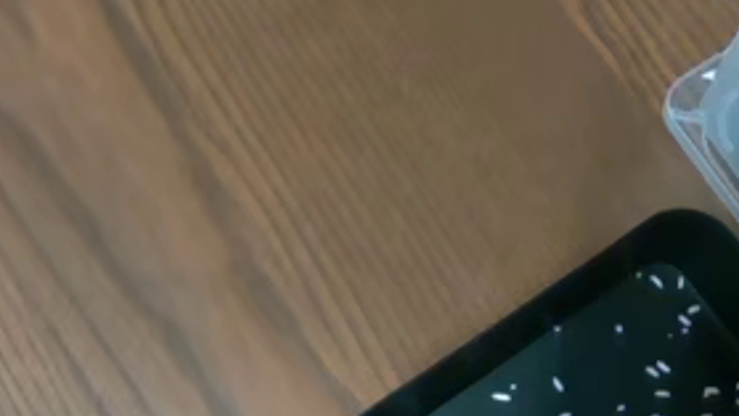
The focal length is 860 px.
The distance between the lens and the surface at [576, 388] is 34.6cm.
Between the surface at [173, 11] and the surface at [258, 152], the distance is 8.2cm.
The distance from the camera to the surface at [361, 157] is 38.8cm.
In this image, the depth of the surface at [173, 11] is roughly 41.7cm.
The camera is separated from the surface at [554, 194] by 38.0cm.
